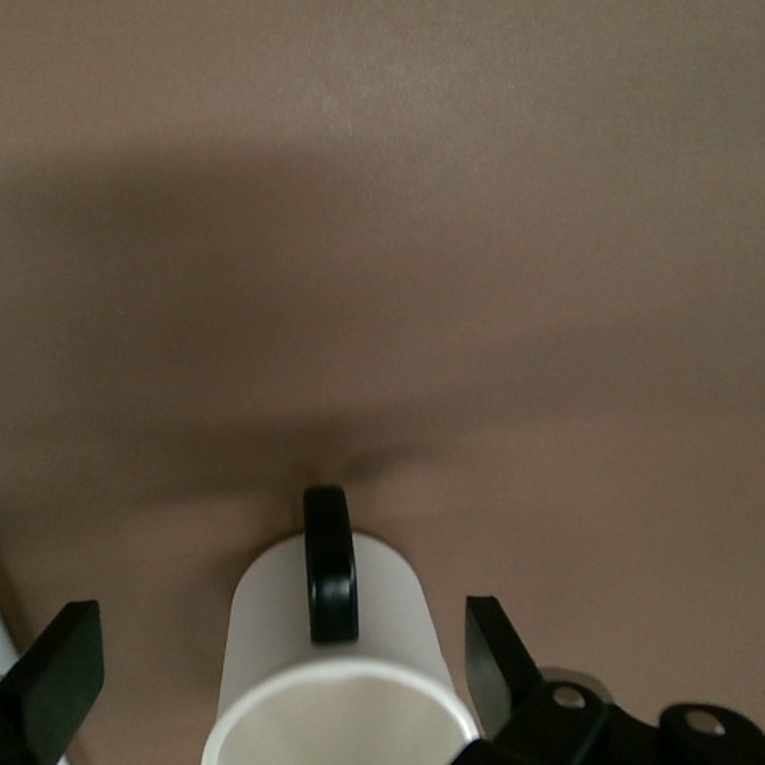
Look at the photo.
> How far are the dark handle at (325, 509) and the white mug at (372, 700) from each other, in cm?
6.7
> Do you know how wide the dark handle at (325, 509) is, in cm?
1.6
> Figure out the length of the dark handle at (325, 509). Report lengths in cm.
5.7
